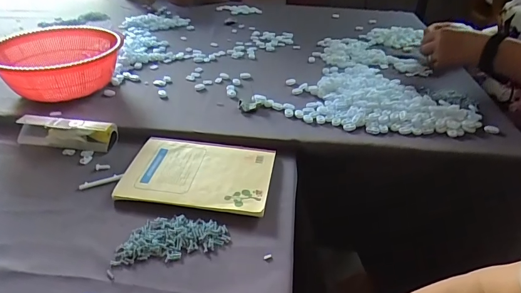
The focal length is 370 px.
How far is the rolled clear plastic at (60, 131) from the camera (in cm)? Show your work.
Edge pixels: (15, 122), (118, 132)
Physical span ≈ 16.7 cm
Apparent span = √((118 - 15)² + (132 - 122)²) = 103 px
Depth = focal length × physical span / apparent span = 370 × 16.7 / 103 = 60.0 cm
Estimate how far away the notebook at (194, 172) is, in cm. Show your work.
Edge pixels: (127, 167), (270, 184)
Physical span ≈ 20.9 cm
Apparent span = √((270 - 127)² + (184 - 167)²) = 144 px
Depth = focal length × physical span / apparent span = 370 × 20.9 / 144 = 53.7 cm
